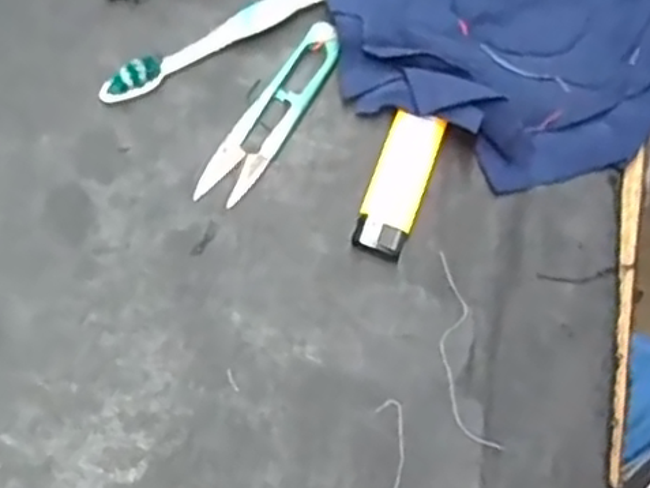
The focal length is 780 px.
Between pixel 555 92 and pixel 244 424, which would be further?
pixel 555 92

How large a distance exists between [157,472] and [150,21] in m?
0.215

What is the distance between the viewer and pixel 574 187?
14.90 inches

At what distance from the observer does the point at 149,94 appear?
371mm

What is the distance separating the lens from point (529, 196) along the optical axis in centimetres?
37.6

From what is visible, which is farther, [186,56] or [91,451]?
[186,56]

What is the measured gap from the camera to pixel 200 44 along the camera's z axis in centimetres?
37.4

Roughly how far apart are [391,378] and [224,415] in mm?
76

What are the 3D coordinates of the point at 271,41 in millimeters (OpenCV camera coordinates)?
(-27, -99, 386)

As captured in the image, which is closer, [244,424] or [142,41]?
[244,424]

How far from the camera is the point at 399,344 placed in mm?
354

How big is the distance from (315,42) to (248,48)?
0.033 metres

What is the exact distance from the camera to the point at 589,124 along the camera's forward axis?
38.1 cm

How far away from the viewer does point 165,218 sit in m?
0.359

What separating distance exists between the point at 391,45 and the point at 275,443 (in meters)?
0.191

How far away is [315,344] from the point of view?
13.82 inches

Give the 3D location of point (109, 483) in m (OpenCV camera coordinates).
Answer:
(-0.093, 0.103, 0.328)

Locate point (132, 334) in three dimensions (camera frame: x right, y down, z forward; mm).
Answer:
(-87, 41, 346)

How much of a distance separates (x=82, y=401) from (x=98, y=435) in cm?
1.7

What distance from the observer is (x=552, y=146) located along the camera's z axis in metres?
0.379

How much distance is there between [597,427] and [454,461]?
0.214 feet
